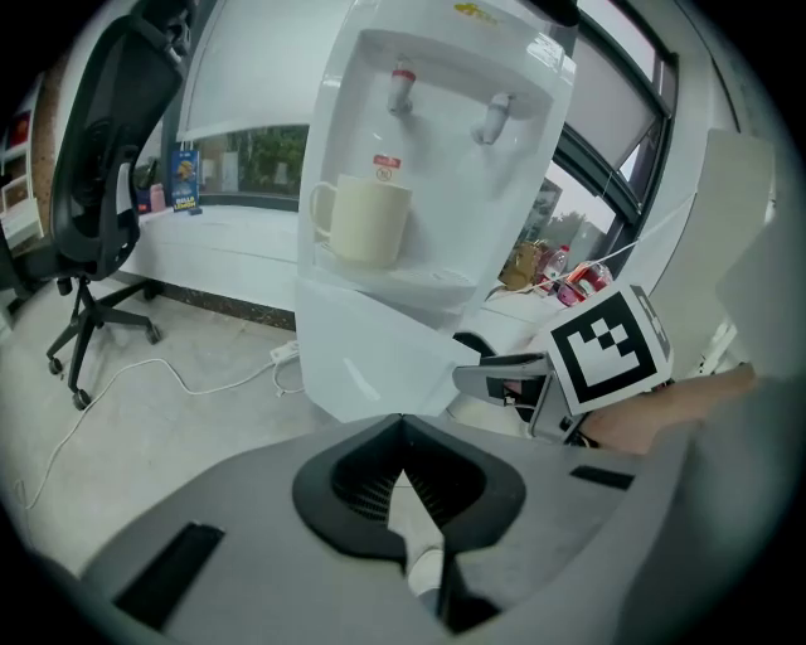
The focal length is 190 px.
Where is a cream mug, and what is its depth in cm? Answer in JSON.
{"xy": [367, 219], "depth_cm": 17.6}
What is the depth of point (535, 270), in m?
0.635
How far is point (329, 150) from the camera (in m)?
0.172
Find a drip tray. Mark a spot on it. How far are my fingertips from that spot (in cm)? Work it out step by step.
Where the fingertips would meet: at (415, 409), depth ≈ 11.0 cm
Drip tray: at (436, 276), depth ≈ 25.7 cm
Ahead = object depth − fingertip depth = 25.7 − 11.0 = 14.7 cm
Right of the fingertips ≈ 4.0 cm
Down from the fingertips ≈ -11.7 cm
Distance = √(ahead² + right² + down²) = √(14.7² + 4.0² + (-11.7)²) = 19.2 cm
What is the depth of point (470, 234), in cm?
25.6
